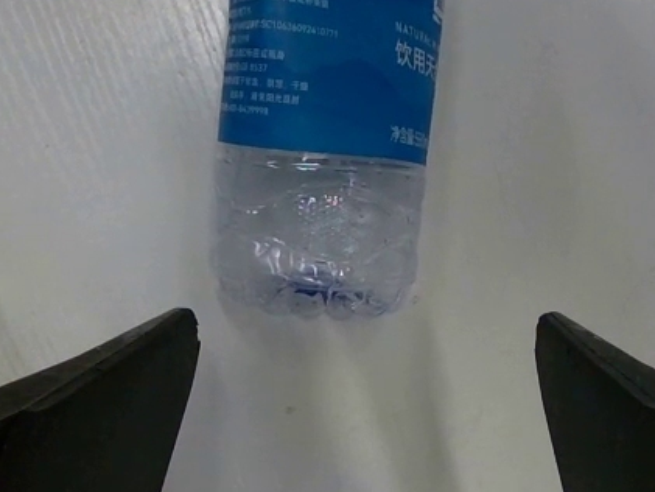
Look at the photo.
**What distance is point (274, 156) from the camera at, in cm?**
15.7 cm, roughly.

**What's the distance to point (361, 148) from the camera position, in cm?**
Point (361, 148) sits about 16.1 cm away.

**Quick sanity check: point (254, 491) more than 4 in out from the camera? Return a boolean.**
True

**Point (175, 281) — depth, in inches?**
Estimated at 8.4 in.

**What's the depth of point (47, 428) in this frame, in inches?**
Its depth is about 3.5 in.

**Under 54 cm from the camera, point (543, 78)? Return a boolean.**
True

